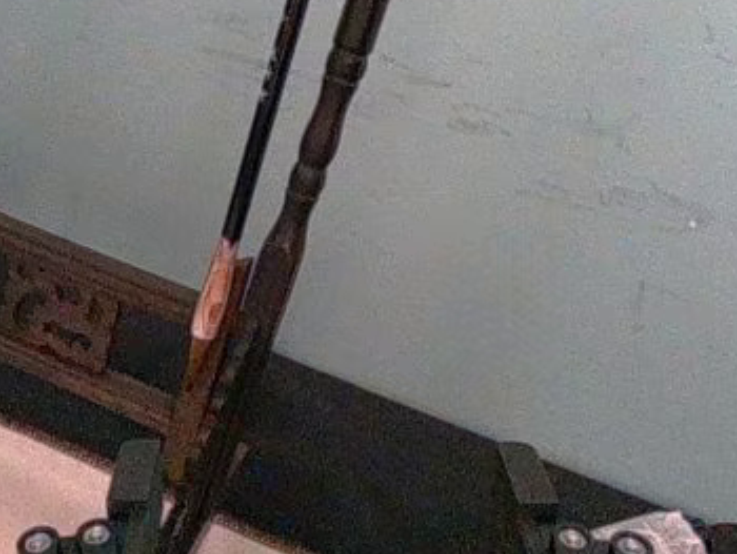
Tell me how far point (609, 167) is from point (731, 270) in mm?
80

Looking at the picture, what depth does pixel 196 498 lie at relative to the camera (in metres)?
0.30

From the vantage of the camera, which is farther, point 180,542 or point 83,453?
point 83,453

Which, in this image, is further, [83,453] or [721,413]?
[721,413]

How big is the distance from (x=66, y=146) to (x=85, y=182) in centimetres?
2.4

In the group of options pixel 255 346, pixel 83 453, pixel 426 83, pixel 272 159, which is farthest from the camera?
pixel 272 159

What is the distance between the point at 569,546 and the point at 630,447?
353 mm

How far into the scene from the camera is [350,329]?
48.6cm

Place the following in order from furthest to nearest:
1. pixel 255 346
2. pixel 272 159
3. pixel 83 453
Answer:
pixel 272 159
pixel 83 453
pixel 255 346

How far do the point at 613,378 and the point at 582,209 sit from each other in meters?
0.10

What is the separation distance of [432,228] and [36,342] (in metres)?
0.22

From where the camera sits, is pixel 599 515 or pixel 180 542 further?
pixel 599 515

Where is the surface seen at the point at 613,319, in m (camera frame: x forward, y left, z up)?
(0.456, -0.129, -0.021)

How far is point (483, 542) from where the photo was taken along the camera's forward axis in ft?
1.32

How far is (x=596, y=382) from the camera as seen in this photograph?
469 millimetres

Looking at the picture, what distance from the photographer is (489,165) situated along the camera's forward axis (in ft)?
1.44

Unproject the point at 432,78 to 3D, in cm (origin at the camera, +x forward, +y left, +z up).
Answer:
(42.9, -3.3, 10.3)

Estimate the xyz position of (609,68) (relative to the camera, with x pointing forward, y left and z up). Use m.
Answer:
(0.412, -0.118, 0.103)

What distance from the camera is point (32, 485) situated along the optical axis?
0.33m

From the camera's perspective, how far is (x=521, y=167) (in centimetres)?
43.7

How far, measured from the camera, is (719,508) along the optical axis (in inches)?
18.89

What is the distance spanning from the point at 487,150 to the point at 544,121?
0.106 feet

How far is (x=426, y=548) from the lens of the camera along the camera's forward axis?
38.4 cm
